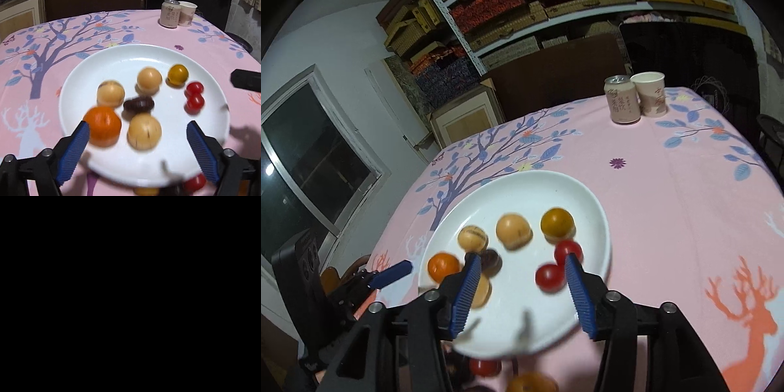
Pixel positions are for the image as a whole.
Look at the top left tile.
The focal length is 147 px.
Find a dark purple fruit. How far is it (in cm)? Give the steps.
Location: (139, 105)
Edges: (123, 107), (154, 102)
Size in the image = sqrt((154 - 123)^2 + (107 - 102)^2) = 31 px
True size: about 4.2 cm
Distance = focal length * true size / size in the image = 147 * 4.2 / 31 = 19.9 cm
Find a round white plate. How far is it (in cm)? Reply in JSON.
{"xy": [211, 80], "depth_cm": 24.3}
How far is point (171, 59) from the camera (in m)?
0.293
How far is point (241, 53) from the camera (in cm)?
38.5
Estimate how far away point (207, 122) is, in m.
0.205
